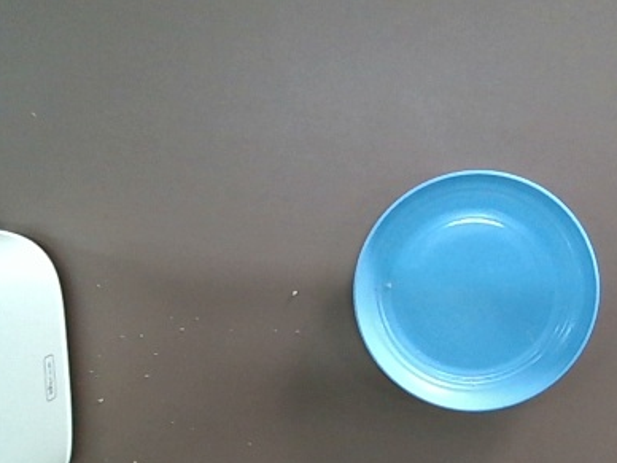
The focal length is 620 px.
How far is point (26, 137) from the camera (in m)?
0.505
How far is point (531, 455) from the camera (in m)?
0.547
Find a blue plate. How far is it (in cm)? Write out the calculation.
Pixel: (477, 287)
Opposite edges: (389, 377), (563, 204)
Apparent span = sqrt((563 - 389)^2 + (377 - 204)^2) = 245 px
True span ≈ 19.7 cm
Depth = focal length * true span / apparent span = 620 * 19.7 / 245 = 49.9 cm
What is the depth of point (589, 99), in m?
0.497
